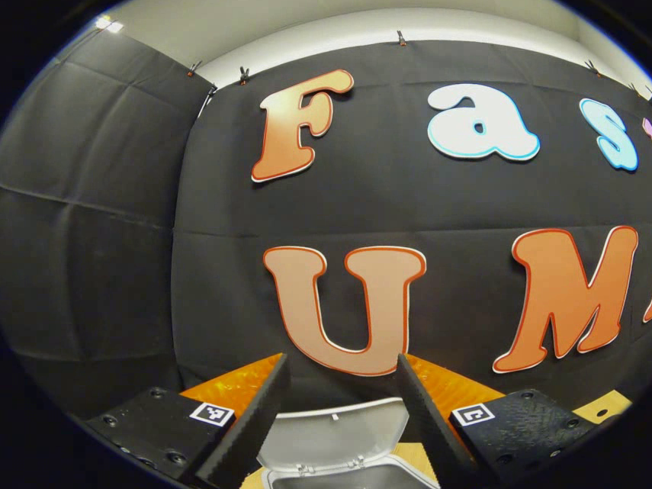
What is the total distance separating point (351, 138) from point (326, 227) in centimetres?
22.3

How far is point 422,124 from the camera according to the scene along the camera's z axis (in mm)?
411

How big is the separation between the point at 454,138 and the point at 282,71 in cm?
60.7

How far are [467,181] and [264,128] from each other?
514 millimetres

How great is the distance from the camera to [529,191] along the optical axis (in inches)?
12.47

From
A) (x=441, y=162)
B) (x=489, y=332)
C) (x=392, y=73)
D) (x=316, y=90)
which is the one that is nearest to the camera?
(x=489, y=332)

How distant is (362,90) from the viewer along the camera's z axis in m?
0.473

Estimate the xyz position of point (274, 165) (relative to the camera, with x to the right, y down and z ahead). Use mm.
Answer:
(-122, -208, 537)

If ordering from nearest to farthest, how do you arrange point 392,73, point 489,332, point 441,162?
point 489,332 → point 441,162 → point 392,73

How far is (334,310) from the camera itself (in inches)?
17.99

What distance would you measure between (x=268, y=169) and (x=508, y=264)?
21.53 inches

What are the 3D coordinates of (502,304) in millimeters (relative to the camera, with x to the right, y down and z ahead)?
(298, 121, 327)

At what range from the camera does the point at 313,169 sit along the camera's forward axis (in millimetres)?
495

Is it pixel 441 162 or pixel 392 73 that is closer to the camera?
pixel 441 162

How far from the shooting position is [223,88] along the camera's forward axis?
0.679 metres

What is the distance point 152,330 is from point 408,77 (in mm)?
967

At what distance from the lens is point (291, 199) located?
19.99 inches

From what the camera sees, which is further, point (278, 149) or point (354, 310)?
point (278, 149)

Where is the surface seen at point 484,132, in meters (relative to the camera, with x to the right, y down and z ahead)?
(0.306, -0.247, 0.354)

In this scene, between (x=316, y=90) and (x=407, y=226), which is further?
(x=316, y=90)

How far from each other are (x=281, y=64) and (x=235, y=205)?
1.942ft

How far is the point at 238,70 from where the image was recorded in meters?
0.699

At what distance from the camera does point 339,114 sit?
1.601 feet
